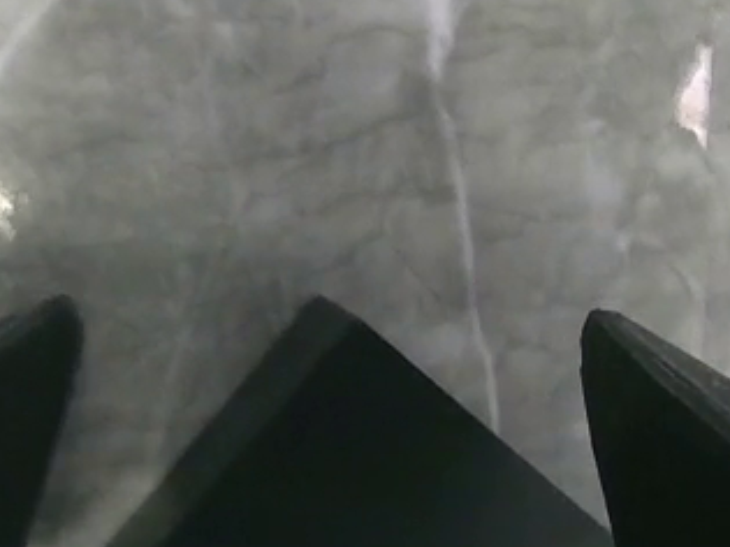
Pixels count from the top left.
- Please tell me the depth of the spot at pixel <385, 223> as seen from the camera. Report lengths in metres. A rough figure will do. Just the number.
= 0.17
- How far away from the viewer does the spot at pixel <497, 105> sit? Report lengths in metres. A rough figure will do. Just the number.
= 0.17
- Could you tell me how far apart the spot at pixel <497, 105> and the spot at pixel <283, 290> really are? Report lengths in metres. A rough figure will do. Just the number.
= 0.05
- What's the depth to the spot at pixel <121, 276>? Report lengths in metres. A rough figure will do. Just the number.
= 0.16
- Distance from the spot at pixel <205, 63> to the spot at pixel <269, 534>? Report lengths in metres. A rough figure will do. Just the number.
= 0.08
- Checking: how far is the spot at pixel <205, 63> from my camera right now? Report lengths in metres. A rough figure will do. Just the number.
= 0.15
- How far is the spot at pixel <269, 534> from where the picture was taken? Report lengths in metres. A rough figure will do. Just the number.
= 0.14
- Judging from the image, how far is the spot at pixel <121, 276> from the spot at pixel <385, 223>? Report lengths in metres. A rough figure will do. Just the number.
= 0.05
